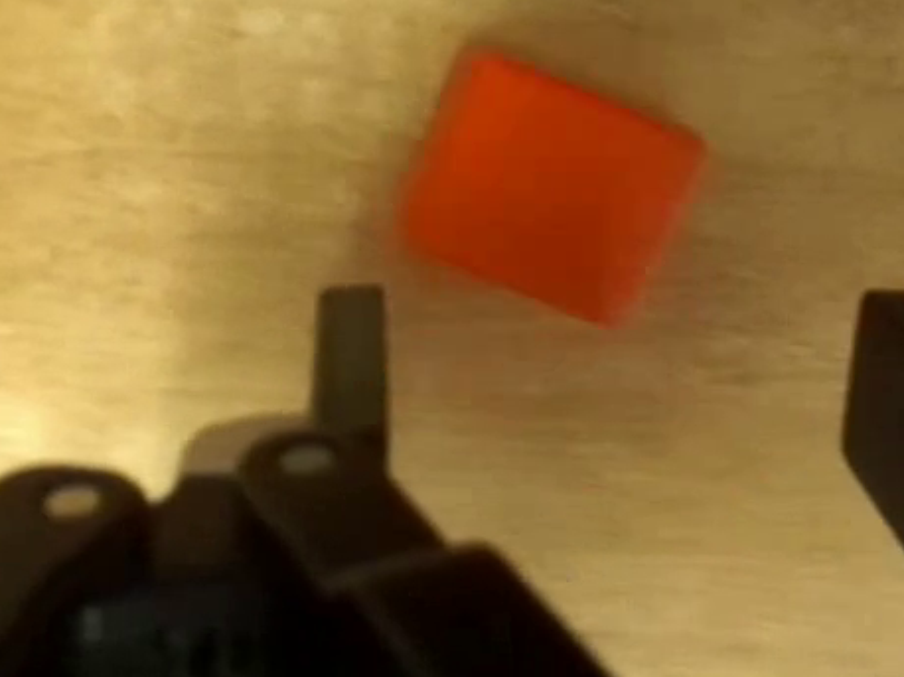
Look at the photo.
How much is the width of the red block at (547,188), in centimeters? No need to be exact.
Approximately 3 centimeters.
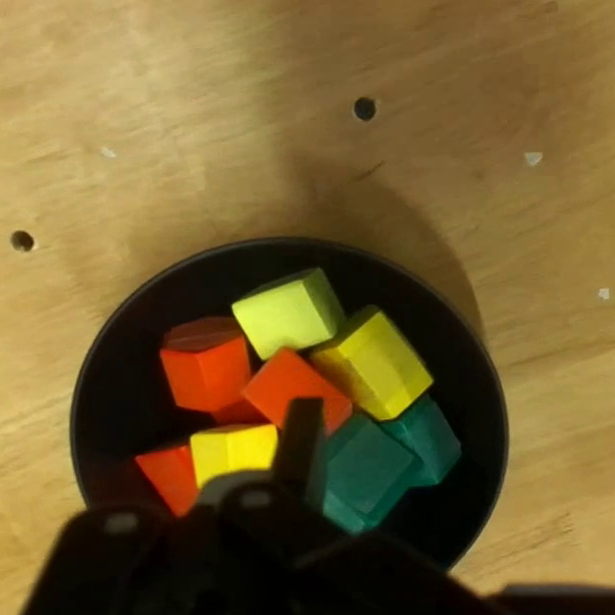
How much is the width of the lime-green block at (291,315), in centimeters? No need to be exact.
Approximately 4 centimeters.
